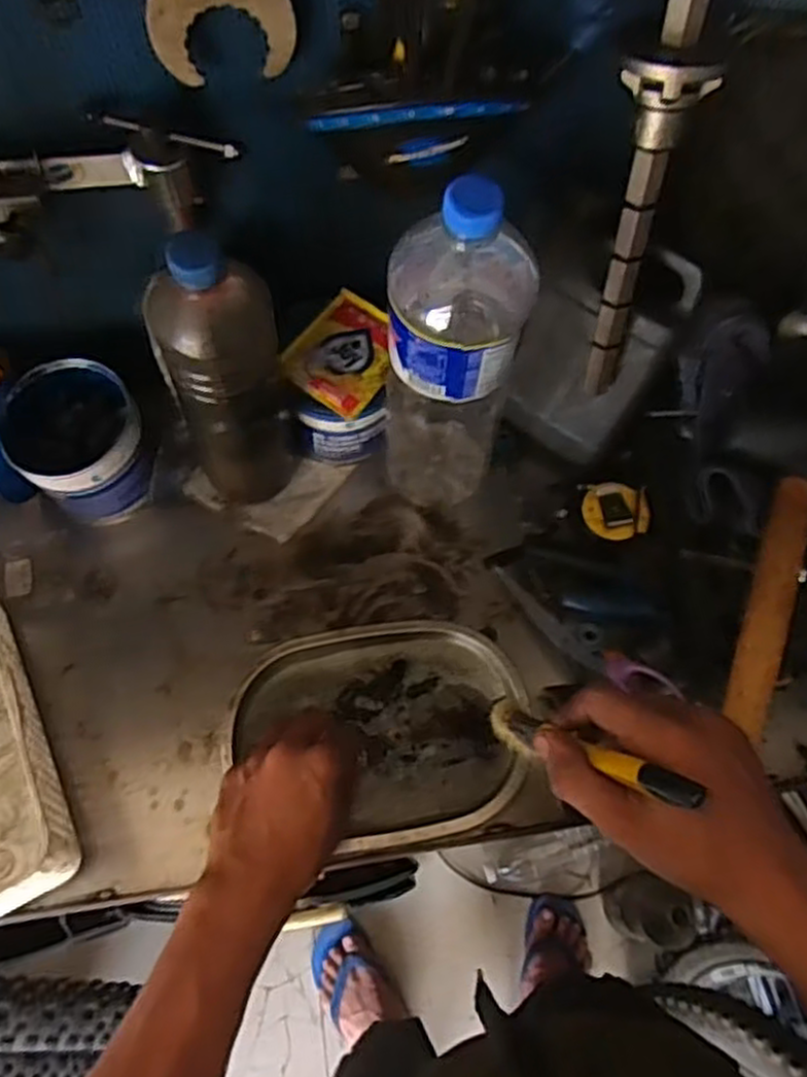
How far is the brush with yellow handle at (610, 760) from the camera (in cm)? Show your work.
Opposite edges: (489, 716), (699, 808)
Actual span ≈ 12.6 cm
Span in pixels = sqrt((699 - 489)^2 + (808 - 716)^2) = 229 px
Focal length ≈ 770 px
Depth = focal length * actual span / span in pixels = 770 * 12.6 / 229 = 42.4 cm
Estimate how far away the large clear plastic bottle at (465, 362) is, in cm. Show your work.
Opposite edges: (463, 175), (459, 504)
Actual span ≈ 22.9 cm
Span in pixels = sqrt((463 - 459)^2 + (504 - 175)^2) = 329 px
Depth = focal length * actual span / span in pixels = 770 * 22.9 / 329 = 53.6 cm
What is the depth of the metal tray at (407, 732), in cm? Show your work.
Opposite edges: (223, 761), (525, 761)
Actual span ≈ 22.4 cm
Span in pixels = 525 - 223 = 302 px
Depth = focal length * actual span / span in pixels = 770 * 22.4 / 302 = 57.1 cm
